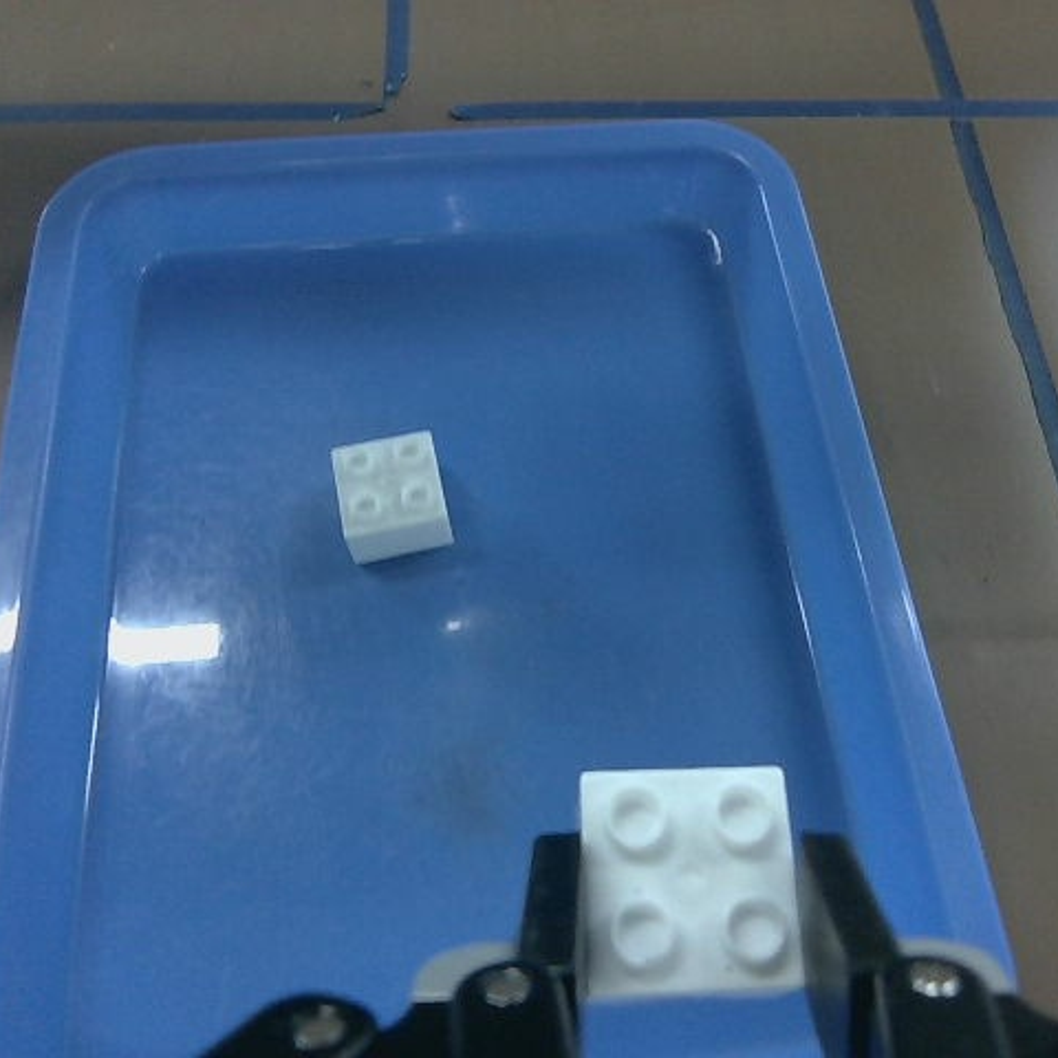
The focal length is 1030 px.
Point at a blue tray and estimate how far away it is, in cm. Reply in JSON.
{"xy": [261, 770], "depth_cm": 30.0}
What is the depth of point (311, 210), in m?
0.381
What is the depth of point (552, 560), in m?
0.335
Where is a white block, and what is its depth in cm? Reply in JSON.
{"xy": [686, 849], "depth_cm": 15.4}
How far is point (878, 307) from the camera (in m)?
0.393
